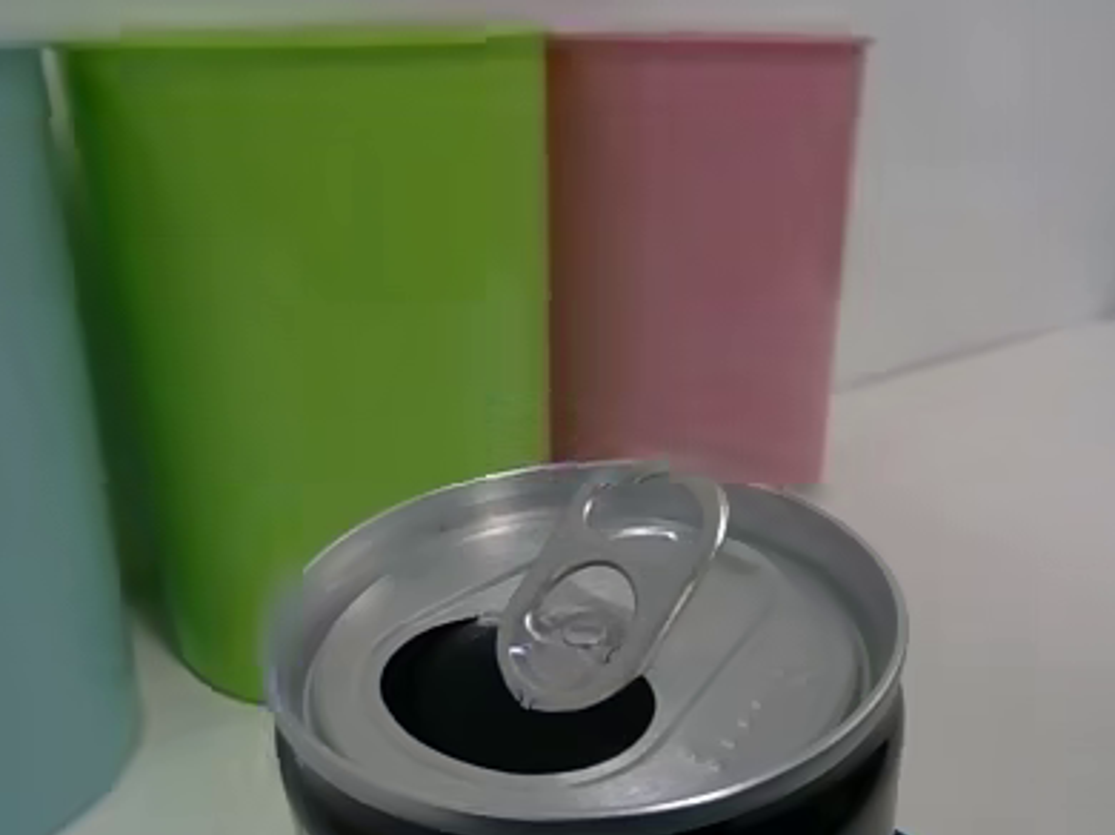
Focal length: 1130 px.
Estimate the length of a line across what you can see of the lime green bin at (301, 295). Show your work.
Actual span: about 13.9 cm
Edge pixels: (125, 368), (545, 358)
Apparent span = sqrt((545 - 125)^2 + (368 - 358)^2) = 420 px
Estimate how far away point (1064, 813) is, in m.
0.35
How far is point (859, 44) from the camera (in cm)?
42.6
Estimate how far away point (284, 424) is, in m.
0.35
